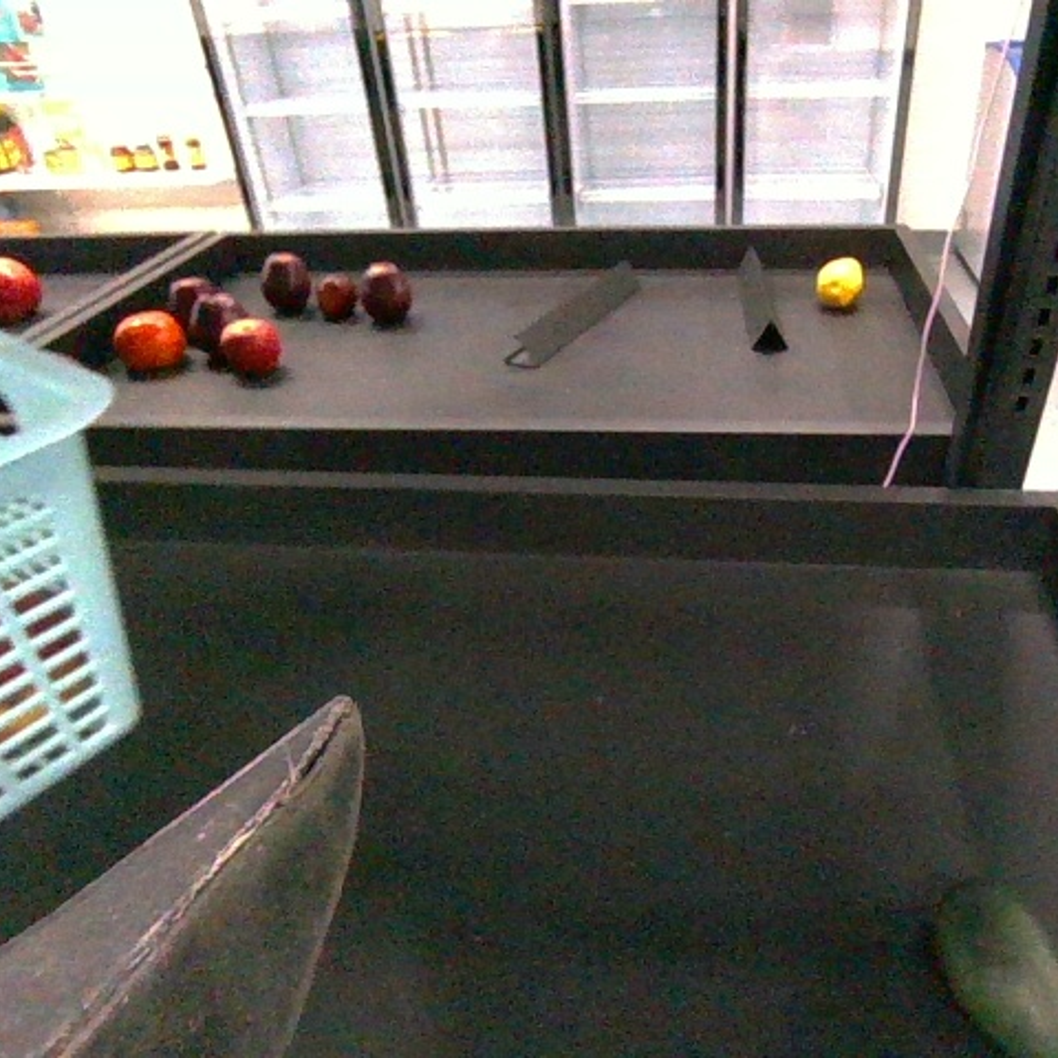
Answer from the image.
Prompt: How wide is the red apple at pixel x=250, y=342, so I know how far to open the claw? In inches, please.
Response: 3.0 inches.

Prompt: In this picture, how far from the camera is the basket? In inches, please.
Response: 15.4 inches.

Prompt: What depth does the camera see the red apple at pixel x=250, y=342 at? In inches, please.
Response: 45.9 inches.

